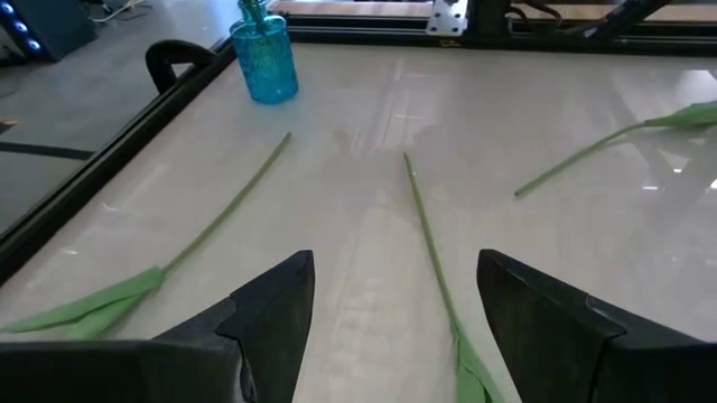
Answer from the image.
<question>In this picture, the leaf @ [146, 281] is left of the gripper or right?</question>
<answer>left</answer>
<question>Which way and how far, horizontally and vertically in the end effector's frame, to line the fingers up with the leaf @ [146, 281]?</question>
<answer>left: 6.7 inches and down: 3.5 inches</answer>
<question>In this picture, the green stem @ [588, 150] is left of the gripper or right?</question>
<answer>right</answer>
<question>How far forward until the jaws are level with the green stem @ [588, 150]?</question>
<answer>9.7 inches</answer>
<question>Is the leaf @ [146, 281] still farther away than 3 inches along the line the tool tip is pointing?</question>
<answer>yes</answer>
